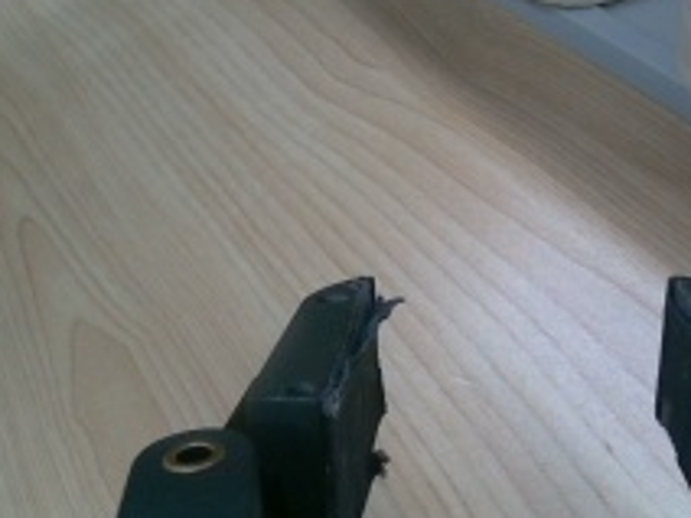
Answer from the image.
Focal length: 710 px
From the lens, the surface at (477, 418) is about 17 centimetres away.
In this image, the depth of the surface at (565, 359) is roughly 17 centimetres.
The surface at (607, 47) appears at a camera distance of 21 centimetres.
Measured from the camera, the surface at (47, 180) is 28 centimetres away.
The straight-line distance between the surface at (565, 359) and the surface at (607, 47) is 10 centimetres.
